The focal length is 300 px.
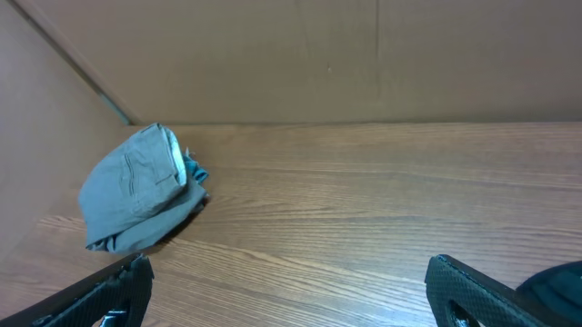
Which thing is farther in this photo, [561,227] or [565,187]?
[565,187]

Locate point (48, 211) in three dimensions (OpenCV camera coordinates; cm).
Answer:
(-71.9, 14.7, 87.5)

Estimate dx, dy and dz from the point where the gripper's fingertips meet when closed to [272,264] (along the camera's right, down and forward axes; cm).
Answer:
(-3.1, 16.1, 46.8)

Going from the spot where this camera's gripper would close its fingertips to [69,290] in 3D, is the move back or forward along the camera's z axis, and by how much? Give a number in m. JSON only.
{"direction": "back", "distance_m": 0.028}

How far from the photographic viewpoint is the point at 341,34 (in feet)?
1.857

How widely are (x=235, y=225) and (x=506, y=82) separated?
2.039 feet

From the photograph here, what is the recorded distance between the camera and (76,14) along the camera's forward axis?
72.2 centimetres

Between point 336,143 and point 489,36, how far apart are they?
36.3 centimetres

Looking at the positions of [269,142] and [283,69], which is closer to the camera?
[283,69]

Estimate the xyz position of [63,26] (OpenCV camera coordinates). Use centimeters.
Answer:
(-59.4, -35.8, 77.0)

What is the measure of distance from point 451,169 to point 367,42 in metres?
0.303

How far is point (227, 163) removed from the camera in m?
0.788

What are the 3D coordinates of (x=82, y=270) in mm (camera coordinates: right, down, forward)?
(-484, 253, 685)

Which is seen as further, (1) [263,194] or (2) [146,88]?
(2) [146,88]

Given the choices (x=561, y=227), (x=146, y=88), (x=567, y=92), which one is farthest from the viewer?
(x=146, y=88)

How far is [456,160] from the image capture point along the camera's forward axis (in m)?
0.600

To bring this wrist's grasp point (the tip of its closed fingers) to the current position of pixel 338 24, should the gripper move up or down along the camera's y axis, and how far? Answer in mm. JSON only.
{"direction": "up", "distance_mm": 294}

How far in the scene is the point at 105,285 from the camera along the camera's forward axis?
7.2cm

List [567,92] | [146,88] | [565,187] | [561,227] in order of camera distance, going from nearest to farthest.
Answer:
[561,227], [565,187], [567,92], [146,88]

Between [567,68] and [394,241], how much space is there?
0.438m

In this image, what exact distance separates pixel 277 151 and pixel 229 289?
0.352 metres

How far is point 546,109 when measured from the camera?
0.595 meters

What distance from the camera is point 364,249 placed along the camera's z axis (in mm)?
533

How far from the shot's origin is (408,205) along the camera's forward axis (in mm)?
564

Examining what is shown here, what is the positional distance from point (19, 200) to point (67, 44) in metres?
0.464

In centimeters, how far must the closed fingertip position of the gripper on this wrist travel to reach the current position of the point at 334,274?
46.1

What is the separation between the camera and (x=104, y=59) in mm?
830
